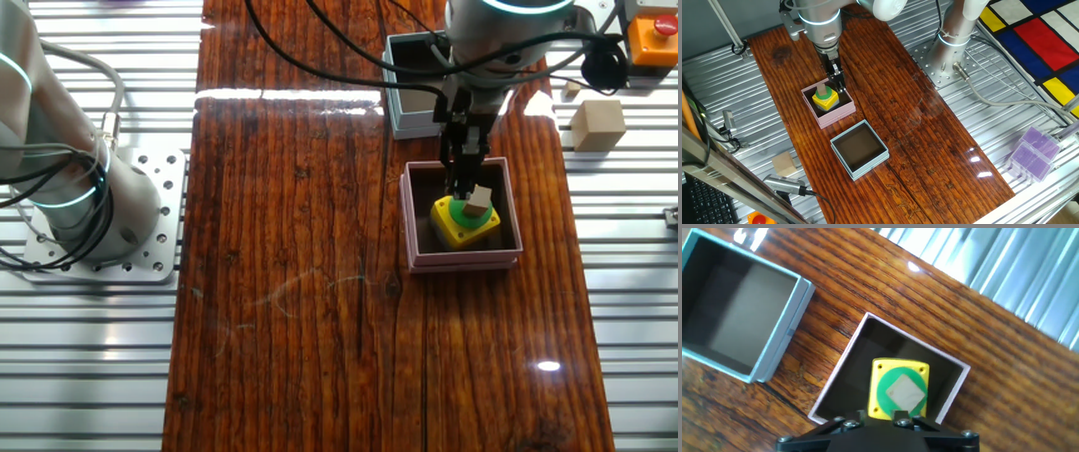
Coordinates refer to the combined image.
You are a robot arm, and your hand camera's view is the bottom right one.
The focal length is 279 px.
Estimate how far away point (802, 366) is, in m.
0.411
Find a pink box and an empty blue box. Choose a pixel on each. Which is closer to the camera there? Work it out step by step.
Pink box: pixel (837, 380), depth ≈ 40.2 cm
Empty blue box: pixel (775, 346), depth ≈ 36.5 cm
Comparison: 36.5 < 40.2
Answer: empty blue box
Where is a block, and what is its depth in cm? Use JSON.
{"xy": [898, 390], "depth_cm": 29.1}
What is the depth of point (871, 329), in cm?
40.7
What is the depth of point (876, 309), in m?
0.417
